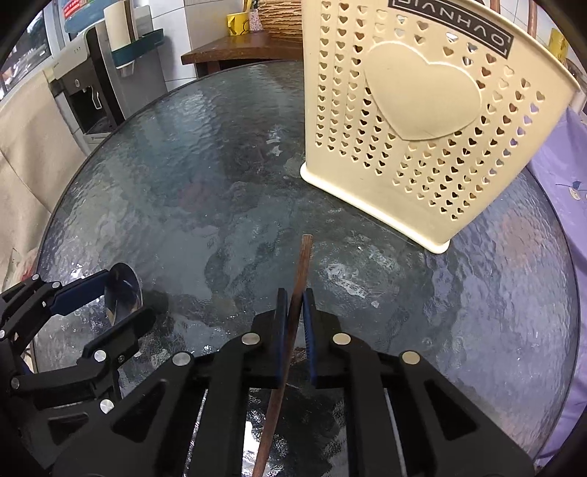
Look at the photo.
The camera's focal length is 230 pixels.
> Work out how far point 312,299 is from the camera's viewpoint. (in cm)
11.4cm.
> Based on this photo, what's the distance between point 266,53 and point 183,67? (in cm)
36.3cm.
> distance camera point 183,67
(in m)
0.567m.
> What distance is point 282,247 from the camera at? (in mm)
144mm.
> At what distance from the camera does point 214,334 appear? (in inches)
4.5in.
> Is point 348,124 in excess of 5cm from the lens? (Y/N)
Y.
